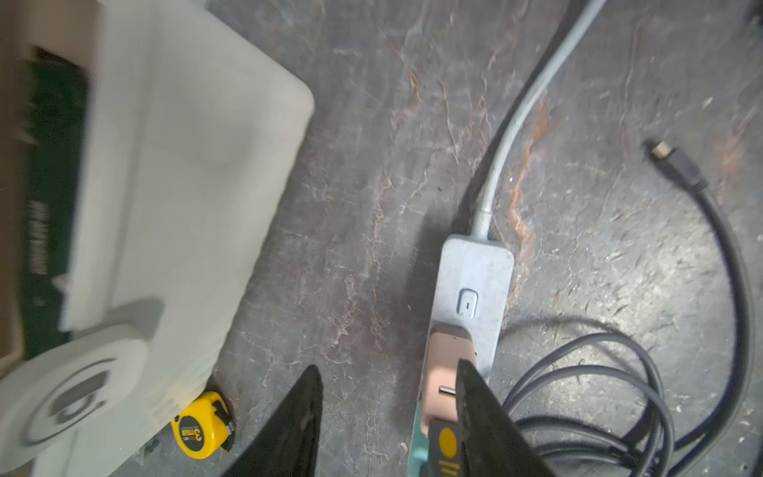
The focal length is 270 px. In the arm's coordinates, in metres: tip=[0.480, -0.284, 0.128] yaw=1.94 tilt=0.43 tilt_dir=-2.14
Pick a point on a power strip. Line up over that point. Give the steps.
Power strip: at (475, 273)
Going straight down, the gripper lands at: (425, 280)
Offset right in the image ≈ 0.035 m
Offset up in the image ≈ 0.015 m
Image right, in the arm's axes = (cos(yaw), sin(yaw)) = (cos(1.94), sin(1.94)) = (-0.361, 0.933)
Image up, in the arm's axes = (-sin(yaw), cos(yaw)) = (-0.933, -0.361)
Move = offset right × image right + offset up × image up = 0.035 × (-0.361, 0.933) + 0.015 × (-0.933, -0.361) = (-0.027, 0.027) m
New position = tip + move = (0.480, -0.284) + (-0.027, 0.027) = (0.453, -0.257) m
Distance to move = √((-0.027)² + 0.027²) = 0.038 m
Lined up to begin with (within 0.02 m)? 0.038 ≥ 0.02, so no
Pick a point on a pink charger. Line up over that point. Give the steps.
Pink charger: at (444, 372)
Going straight down, the gripper lands at: (425, 280)
Offset right in the image ≈ 0.018 m
Offset up in the image ≈ -0.023 m
Image right, in the arm's axes = (cos(yaw), sin(yaw)) = (cos(1.94), sin(1.94)) = (-0.361, 0.933)
Image up, in the arm's axes = (-sin(yaw), cos(yaw)) = (-0.933, -0.361)
Move = offset right × image right + offset up × image up = 0.018 × (-0.361, 0.933) + (-0.023) × (-0.933, -0.361) = (0.015, 0.025) m
New position = tip + move = (0.480, -0.284) + (0.015, 0.025) = (0.495, -0.259) m
Distance to move = √(0.015² + 0.025²) = 0.029 m
Lined up to begin with (within 0.02 m)? 0.029 ≥ 0.02, so no
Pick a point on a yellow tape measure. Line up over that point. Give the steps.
Yellow tape measure: at (201, 430)
Going straight down, the gripper lands at: (425, 280)
Offset right in the image ≈ -0.216 m
Offset up in the image ≈ -0.152 m
Image right, in the arm's axes = (cos(yaw), sin(yaw)) = (cos(1.94), sin(1.94)) = (-0.361, 0.933)
Image up, in the arm's axes = (-sin(yaw), cos(yaw)) = (-0.933, -0.361)
Move = offset right × image right + offset up × image up = -0.216 × (-0.361, 0.933) + (-0.152) × (-0.933, -0.361) = (0.220, -0.147) m
New position = tip + move = (0.480, -0.284) + (0.220, -0.147) = (0.700, -0.431) m
Distance to move = √(0.220² + (-0.147)²) = 0.265 m
Lined up to begin with (within 0.02 m)? 0.265 ≥ 0.02, so no
